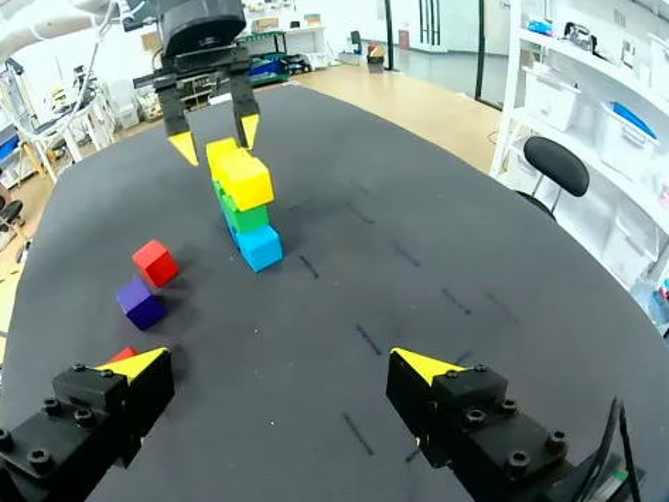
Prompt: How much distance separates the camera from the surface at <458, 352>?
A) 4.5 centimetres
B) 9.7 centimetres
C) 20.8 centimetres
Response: C)

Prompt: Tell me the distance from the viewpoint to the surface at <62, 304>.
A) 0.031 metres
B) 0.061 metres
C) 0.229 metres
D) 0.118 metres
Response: C)

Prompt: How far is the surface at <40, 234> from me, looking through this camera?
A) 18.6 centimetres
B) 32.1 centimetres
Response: B)

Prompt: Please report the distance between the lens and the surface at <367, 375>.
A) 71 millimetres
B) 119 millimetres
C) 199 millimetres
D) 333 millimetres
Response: C)

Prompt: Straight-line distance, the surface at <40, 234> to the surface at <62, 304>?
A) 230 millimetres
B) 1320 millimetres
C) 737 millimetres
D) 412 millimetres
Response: A)

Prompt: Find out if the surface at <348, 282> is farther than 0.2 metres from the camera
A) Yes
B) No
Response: A)

